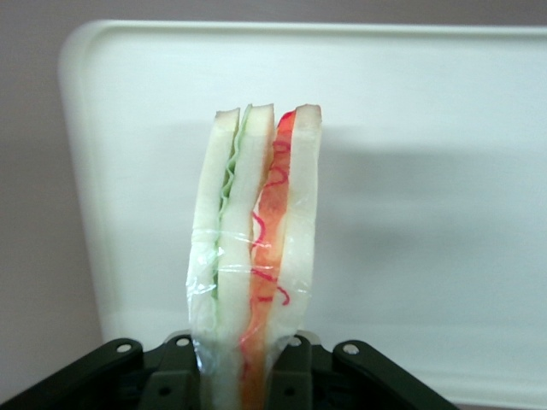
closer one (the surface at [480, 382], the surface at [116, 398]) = surface at [116, 398]
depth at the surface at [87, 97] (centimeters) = 22.3
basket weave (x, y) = not found
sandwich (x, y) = [256, 256]
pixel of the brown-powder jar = no brown-powder jar in view
